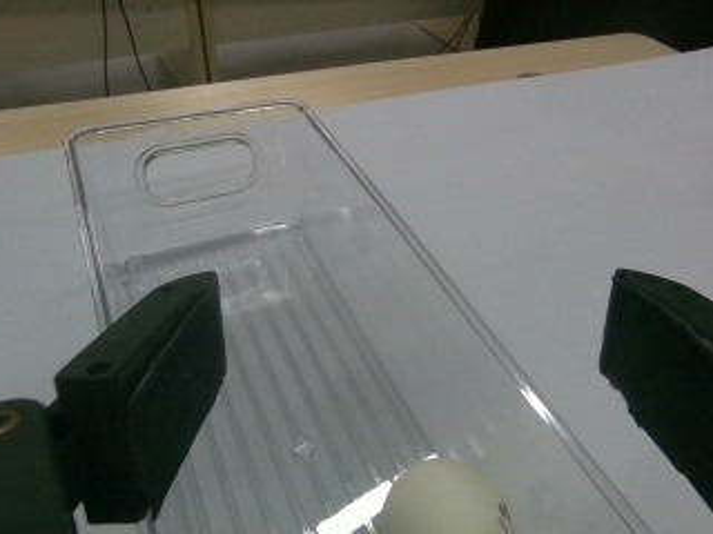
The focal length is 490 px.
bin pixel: (88, 230)
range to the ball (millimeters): 140
